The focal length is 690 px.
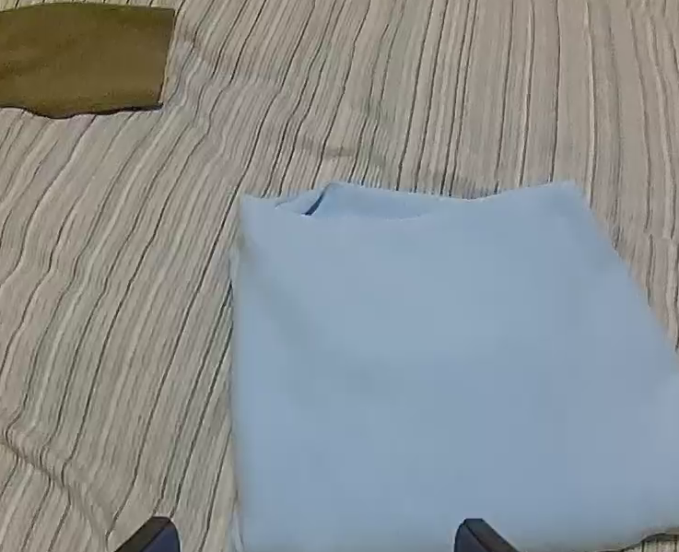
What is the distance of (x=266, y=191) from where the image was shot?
1.389ft

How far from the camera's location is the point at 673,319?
14.87 inches

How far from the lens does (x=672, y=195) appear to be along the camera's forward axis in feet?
1.404

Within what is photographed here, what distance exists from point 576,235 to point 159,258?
9.71 inches

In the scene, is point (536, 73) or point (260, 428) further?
point (536, 73)

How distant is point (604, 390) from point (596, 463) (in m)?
0.042

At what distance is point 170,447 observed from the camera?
1.140 ft

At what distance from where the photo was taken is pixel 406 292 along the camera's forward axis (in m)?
0.380

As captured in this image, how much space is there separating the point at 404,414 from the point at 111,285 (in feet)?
0.601

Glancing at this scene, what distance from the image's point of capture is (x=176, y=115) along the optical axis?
451mm

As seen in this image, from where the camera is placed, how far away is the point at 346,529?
316 millimetres

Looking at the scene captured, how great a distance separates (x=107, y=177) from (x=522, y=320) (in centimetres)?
26.6

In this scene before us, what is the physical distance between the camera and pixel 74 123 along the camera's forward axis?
1.459 feet

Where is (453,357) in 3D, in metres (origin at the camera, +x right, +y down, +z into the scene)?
(0.060, 0.042, 0.361)

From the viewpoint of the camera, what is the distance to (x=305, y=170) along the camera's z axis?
43.3cm

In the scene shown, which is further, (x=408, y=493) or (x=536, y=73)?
(x=536, y=73)

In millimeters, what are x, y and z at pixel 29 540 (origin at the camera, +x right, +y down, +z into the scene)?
(-162, 133, 313)

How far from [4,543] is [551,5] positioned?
54.8cm

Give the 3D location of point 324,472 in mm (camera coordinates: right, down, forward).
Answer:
(-7, 96, 330)

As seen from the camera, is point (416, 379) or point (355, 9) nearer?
point (416, 379)

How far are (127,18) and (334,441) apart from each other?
346 mm
